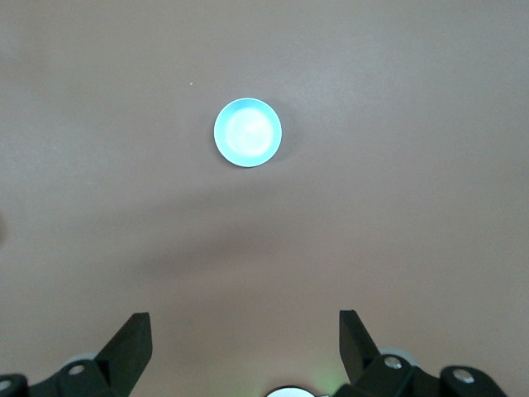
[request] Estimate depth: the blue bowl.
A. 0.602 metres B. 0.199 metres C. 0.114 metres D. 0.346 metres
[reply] A. 0.602 metres
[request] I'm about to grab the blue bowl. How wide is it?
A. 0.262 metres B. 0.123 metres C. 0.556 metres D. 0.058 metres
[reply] B. 0.123 metres
